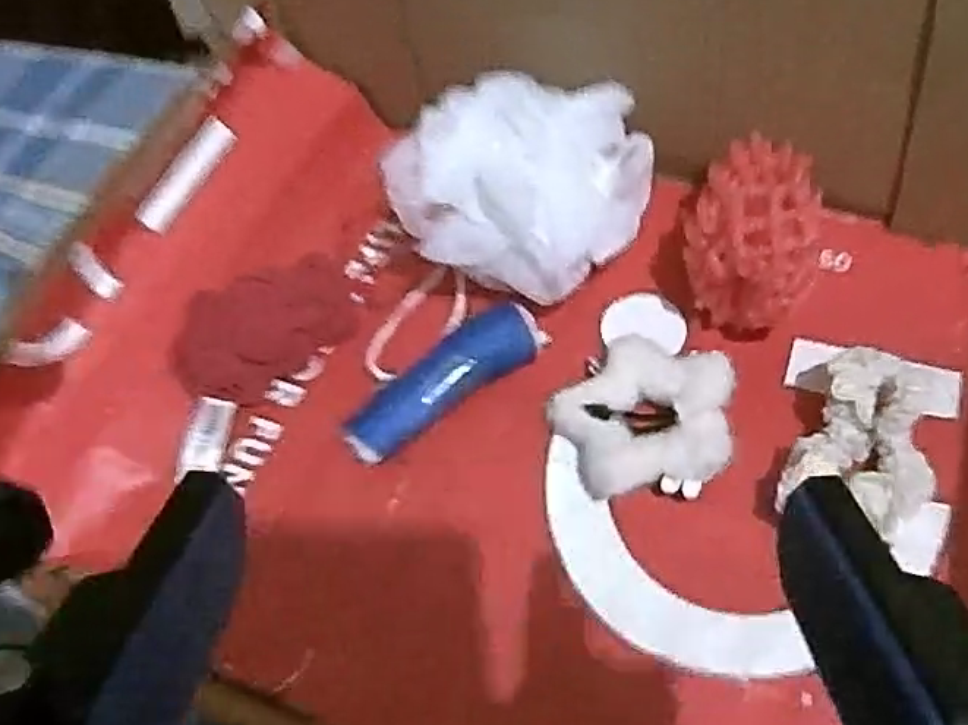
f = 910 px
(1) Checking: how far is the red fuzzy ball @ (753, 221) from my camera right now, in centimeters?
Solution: About 28.5 cm from the camera.
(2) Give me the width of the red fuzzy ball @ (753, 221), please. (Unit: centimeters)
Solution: Just about 4.8 cm.
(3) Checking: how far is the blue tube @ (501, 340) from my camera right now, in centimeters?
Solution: It's about 31.5 cm away.
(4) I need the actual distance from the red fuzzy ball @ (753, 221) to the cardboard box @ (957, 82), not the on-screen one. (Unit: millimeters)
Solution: It comes to 93 mm.
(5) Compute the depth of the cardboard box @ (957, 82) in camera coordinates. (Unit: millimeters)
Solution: The cardboard box @ (957, 82) sits about 286 mm away.
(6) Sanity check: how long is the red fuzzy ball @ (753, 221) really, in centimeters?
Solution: Best guess, 6.8 cm.
